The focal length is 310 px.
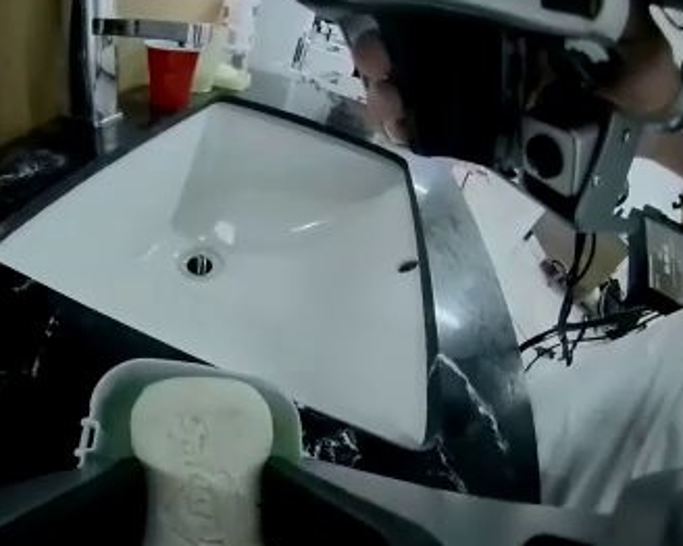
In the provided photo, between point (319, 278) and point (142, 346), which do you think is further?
point (319, 278)

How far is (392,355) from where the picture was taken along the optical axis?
206 millimetres

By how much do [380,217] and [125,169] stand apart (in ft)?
0.85

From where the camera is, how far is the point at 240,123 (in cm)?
41.3

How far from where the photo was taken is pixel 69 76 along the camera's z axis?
0.22 meters

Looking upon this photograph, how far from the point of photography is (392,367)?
7.79 inches

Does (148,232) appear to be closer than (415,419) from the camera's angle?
No

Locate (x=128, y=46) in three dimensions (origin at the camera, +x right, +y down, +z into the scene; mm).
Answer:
(-244, -311, 302)

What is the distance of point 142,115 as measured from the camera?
30.0 cm

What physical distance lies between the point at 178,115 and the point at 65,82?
141 mm

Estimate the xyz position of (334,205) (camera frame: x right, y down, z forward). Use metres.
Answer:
(-0.006, -0.069, 0.330)

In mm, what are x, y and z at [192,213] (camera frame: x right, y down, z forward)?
(-118, -52, 237)

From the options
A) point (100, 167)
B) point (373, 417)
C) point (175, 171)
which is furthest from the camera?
point (175, 171)

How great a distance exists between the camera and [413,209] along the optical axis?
0.39 meters

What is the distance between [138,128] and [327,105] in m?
0.39

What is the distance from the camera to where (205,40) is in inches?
9.00

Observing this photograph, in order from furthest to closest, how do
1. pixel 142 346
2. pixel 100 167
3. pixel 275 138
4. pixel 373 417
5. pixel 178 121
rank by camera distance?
pixel 275 138
pixel 178 121
pixel 100 167
pixel 373 417
pixel 142 346

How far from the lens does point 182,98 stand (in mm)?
345

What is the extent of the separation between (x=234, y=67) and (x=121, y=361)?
594 mm

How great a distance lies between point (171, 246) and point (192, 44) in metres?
0.18

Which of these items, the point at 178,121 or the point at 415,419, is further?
the point at 178,121

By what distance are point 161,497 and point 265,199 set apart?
262mm

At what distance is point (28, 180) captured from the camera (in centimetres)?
16.0
